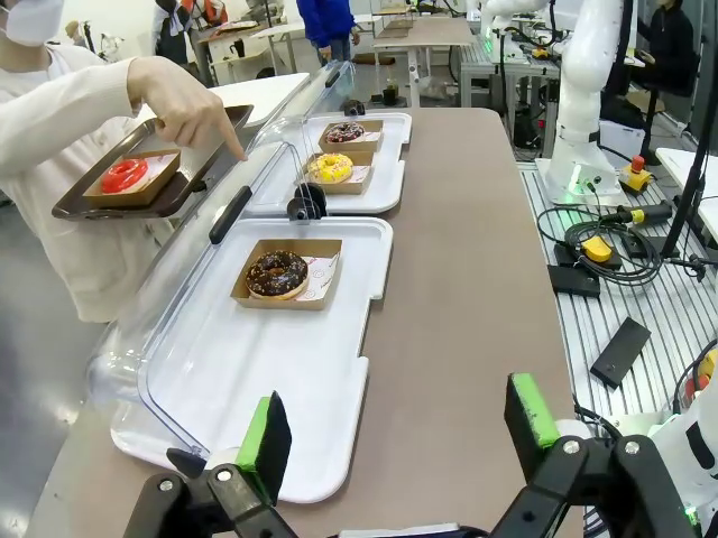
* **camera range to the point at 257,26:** 141.2 inches
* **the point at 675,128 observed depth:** 107.4 inches
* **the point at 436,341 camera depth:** 20.0 inches
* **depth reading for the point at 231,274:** 25.2 inches
